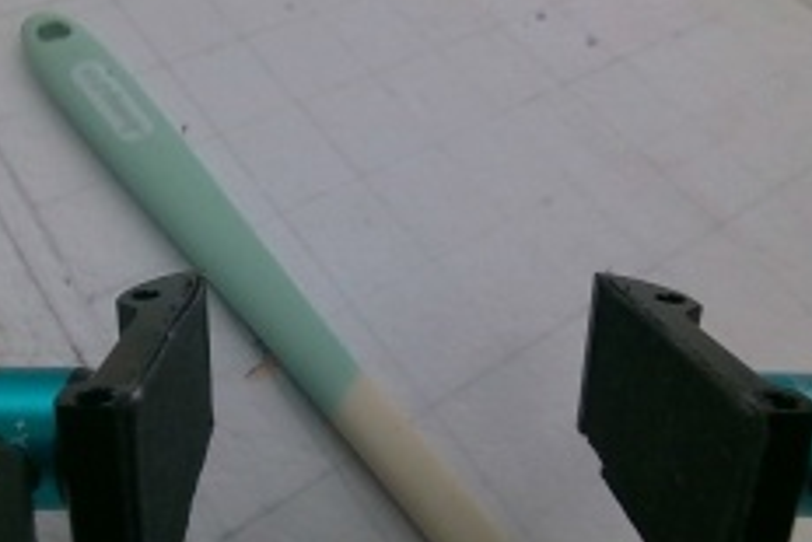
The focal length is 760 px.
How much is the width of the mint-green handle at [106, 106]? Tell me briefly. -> Measured across, the mint-green handle at [106, 106] comes to 13 mm.
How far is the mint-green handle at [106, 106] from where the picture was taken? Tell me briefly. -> The mint-green handle at [106, 106] has a depth from the camera of 153 mm.
